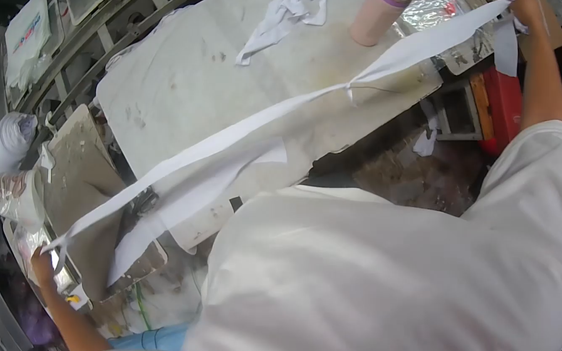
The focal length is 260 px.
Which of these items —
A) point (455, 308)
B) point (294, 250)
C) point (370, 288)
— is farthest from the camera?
point (294, 250)

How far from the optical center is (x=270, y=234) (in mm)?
332

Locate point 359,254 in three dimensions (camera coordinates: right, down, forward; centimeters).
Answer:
(7.7, 7.8, 24.1)

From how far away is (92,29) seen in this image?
23.29 inches

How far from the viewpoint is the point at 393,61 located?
0.407 meters

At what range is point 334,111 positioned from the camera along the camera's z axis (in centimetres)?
60.0

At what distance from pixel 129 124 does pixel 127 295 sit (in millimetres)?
1462

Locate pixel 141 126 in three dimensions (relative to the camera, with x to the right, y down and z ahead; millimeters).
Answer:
(-367, -131, 607)

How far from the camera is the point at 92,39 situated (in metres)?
0.655

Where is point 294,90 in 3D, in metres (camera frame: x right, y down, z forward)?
(0.033, -0.208, 0.610)

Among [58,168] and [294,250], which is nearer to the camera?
[294,250]

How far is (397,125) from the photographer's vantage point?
136.2 cm

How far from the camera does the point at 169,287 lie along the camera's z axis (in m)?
1.473

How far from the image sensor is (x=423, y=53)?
0.375 metres

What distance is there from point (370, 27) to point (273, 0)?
25.8cm

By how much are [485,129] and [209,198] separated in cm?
123.0

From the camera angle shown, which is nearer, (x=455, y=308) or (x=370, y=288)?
(x=455, y=308)

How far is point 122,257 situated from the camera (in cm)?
63.5

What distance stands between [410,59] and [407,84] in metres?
0.230

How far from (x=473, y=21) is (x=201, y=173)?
696 millimetres

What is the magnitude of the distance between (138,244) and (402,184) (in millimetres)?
1366

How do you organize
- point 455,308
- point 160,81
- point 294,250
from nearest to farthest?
point 455,308 → point 294,250 → point 160,81
